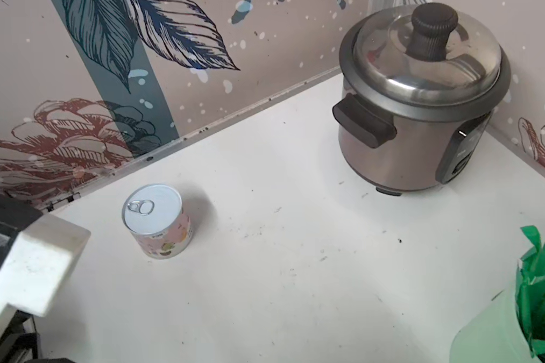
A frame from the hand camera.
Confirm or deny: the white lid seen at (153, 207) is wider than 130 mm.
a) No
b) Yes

a

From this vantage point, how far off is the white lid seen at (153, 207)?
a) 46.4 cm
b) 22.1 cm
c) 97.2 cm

a

